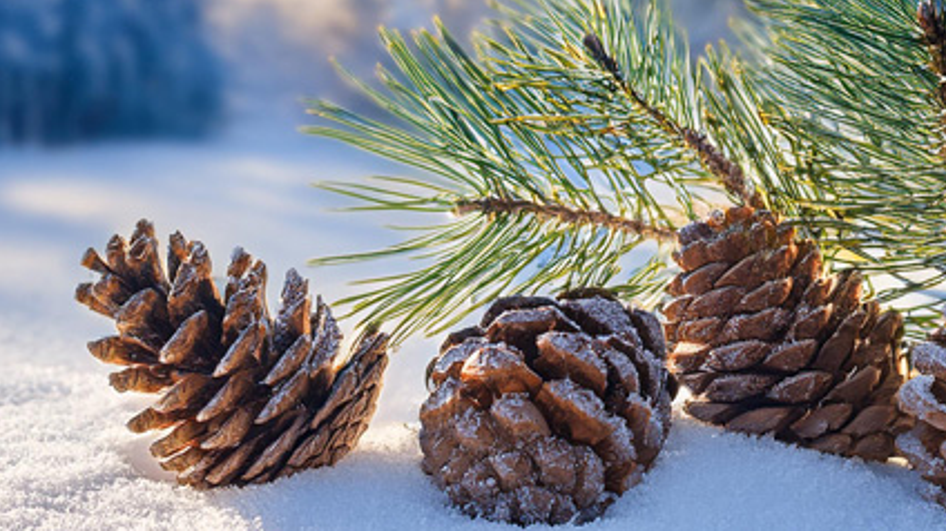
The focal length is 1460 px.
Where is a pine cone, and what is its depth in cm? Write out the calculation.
Position in the image: (228, 362)
Endpoints: (83, 262), (353, 445)
Size in the image = sqrt((353 - 83)**2 + (445 - 262)**2) = 326 px
Actual size ~ 6.3 cm
Depth = focal length * actual size / size in the image = 1460 * 6.3 / 326 = 28.2 cm
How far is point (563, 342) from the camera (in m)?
0.272
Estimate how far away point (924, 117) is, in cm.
28.8
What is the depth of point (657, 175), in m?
0.318
